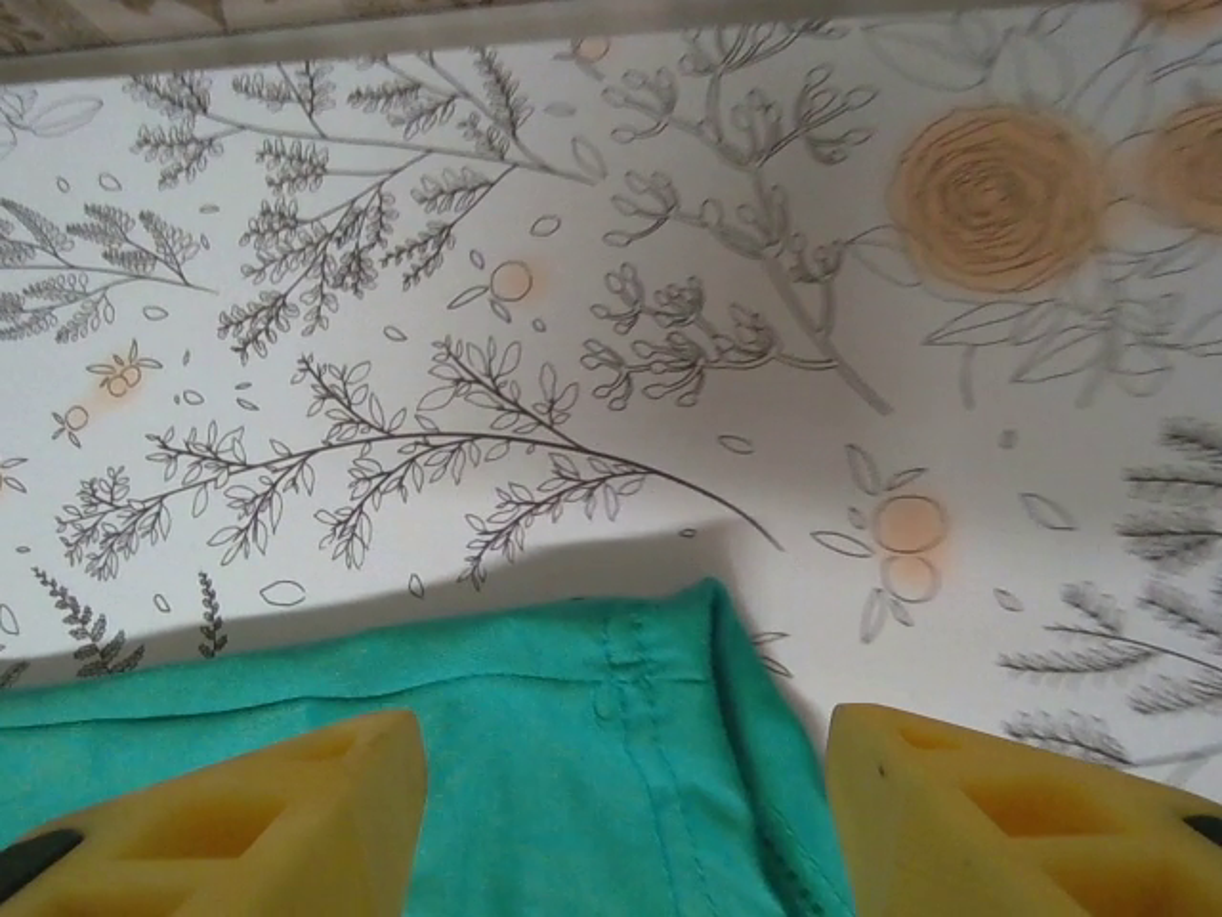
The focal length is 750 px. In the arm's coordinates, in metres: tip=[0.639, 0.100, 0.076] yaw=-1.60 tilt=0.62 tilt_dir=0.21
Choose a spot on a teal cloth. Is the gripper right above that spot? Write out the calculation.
Teal cloth: at (625, 768)
Going straight down, the gripper lands at: (661, 694)
Offset right in the image ≈ -0.008 m
Offset up in the image ≈ -0.014 m
Image right, in the arm's axes = (cos(yaw), sin(yaw)) = (cos(-1.60), sin(-1.60)) = (-0.029, -1.000)
Image up, in the arm's axes = (-sin(yaw), cos(yaw)) = (1.000, -0.029)
Move = offset right × image right + offset up × image up = -0.008 × (-0.029, -1.000) + (-0.014) × (1.000, -0.029) = (-0.014, 0.008) m
New position = tip + move = (0.639, 0.100) + (-0.014, 0.008) = (0.625, 0.108) m
Length of the move = √((-0.014)² + 0.008²) = 0.016 m
Lined up (within 0.02 m)? 0.016 < 0.02, so yes
